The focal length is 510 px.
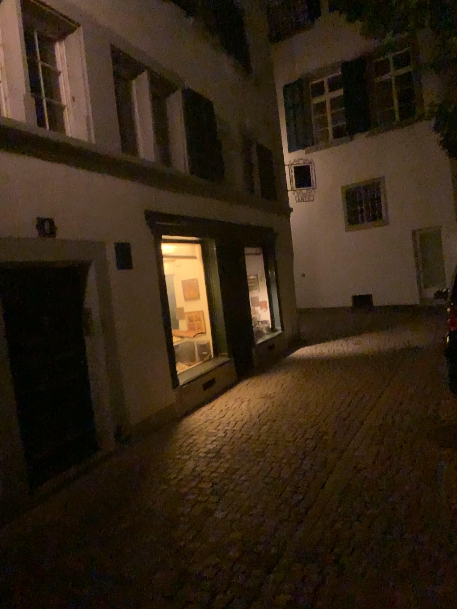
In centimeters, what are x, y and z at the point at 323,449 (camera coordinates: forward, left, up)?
(450, -86, -135)

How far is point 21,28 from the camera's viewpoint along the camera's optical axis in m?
4.41

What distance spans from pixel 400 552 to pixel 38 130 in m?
4.06

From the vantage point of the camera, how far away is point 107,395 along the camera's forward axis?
4.99 metres

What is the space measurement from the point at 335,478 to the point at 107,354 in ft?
8.02

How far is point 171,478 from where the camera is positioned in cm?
418

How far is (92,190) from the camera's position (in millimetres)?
4902

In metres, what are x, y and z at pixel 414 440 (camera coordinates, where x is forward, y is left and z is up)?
(4.45, -1.64, -1.25)

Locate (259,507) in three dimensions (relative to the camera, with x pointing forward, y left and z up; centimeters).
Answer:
(357, -23, -147)

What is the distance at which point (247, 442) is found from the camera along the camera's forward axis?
4.83m

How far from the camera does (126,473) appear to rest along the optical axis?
4.36 meters

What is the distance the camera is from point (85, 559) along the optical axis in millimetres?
3051

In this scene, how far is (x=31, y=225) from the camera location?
4121 millimetres

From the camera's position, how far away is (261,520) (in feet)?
11.0

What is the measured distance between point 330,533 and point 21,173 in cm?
347

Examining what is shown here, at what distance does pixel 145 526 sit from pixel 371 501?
1541 millimetres
